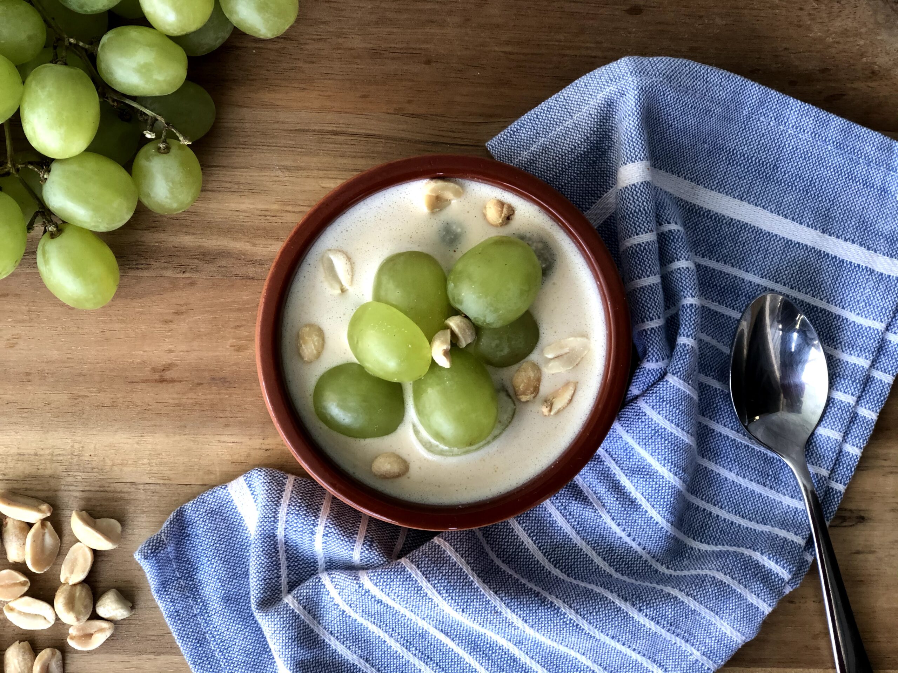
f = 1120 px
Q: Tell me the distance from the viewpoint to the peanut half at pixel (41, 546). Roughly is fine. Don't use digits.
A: thirty-seven centimetres
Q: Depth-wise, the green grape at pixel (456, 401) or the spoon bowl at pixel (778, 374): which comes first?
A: the green grape
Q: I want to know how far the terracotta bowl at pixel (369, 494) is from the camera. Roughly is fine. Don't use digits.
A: thirty-three centimetres
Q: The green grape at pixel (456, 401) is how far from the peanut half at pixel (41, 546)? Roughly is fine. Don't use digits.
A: fifteen centimetres
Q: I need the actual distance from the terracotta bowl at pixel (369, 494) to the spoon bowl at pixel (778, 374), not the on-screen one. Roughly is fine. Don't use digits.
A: fourteen centimetres
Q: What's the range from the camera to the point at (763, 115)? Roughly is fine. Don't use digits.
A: thirty-six centimetres
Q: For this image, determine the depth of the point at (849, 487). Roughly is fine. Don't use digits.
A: thirty-seven centimetres
